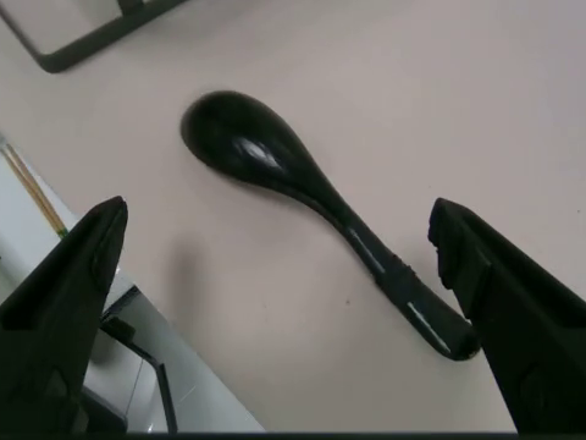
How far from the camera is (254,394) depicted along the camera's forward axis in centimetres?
16.5

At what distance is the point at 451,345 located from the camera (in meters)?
0.171

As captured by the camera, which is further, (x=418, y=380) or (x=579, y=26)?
(x=579, y=26)

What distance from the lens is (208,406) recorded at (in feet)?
2.445

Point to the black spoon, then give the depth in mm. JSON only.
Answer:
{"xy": [316, 194], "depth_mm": 172}

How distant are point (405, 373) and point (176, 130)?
0.497 feet

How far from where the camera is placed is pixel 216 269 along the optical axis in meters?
0.172

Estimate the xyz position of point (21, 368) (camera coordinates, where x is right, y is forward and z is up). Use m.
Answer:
(-0.045, 0.061, -0.025)

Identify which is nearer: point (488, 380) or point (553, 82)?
point (488, 380)

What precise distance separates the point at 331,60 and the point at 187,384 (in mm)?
703

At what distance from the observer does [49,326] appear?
6.9cm

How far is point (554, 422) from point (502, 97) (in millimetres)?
195

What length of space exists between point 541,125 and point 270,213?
0.524ft

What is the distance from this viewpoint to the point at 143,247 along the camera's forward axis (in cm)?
16.7

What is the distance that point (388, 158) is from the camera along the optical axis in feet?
0.664

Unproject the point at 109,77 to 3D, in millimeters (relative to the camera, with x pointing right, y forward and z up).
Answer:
(-88, 180, 68)

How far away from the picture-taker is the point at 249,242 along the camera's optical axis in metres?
0.178

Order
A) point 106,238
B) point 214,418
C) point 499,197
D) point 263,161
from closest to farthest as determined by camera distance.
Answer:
point 106,238 < point 263,161 < point 499,197 < point 214,418
